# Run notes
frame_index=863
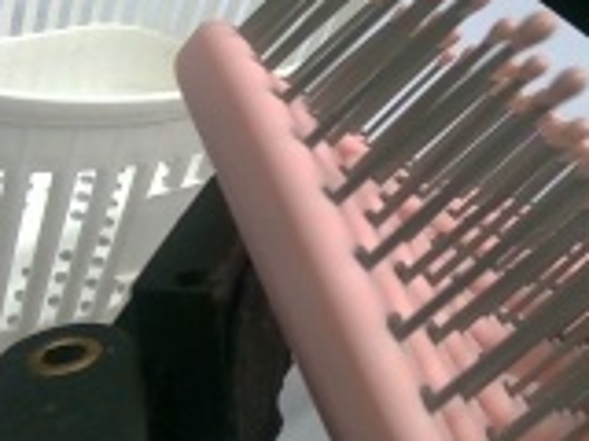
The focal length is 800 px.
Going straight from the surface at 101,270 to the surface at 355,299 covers 13 cm.
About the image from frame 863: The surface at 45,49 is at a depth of 27 cm.
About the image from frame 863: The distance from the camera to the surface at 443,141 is 7 cm.
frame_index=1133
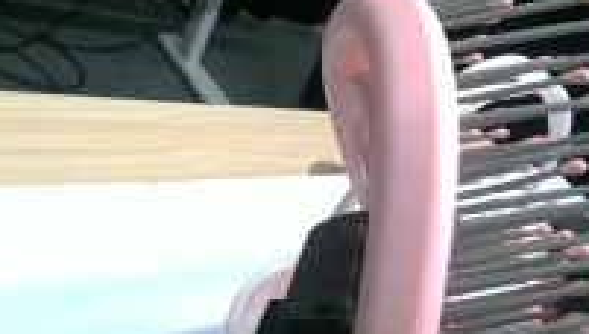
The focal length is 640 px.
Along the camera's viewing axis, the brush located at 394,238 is 7 cm out.
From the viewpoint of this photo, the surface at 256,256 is 30 cm away.
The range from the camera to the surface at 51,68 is 165 cm.
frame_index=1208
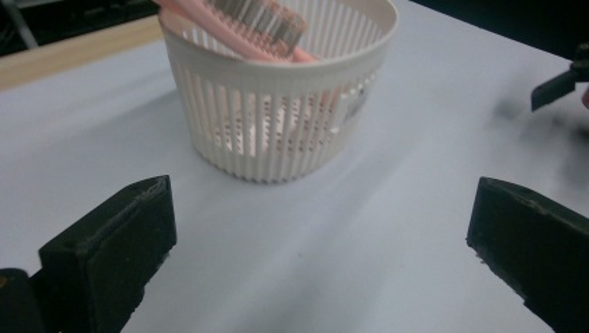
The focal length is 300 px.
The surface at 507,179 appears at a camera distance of 26 cm.
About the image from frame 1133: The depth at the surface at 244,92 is 192 cm.
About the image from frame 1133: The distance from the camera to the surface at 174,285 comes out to 27 cm.
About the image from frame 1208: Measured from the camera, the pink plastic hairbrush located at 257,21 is 16 cm away.
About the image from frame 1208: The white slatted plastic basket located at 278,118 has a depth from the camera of 18 cm.
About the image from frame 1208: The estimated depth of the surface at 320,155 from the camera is 22 cm.
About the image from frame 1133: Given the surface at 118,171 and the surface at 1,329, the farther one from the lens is the surface at 118,171.
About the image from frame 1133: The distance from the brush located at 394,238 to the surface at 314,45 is 240 cm.
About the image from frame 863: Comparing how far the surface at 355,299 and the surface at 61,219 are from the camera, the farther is the surface at 61,219.
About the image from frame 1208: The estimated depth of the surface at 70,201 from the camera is 20 cm.
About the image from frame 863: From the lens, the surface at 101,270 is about 19 cm away.
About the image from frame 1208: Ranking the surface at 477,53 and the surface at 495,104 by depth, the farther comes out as the surface at 477,53.
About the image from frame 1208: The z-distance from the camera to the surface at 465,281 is 19 cm.
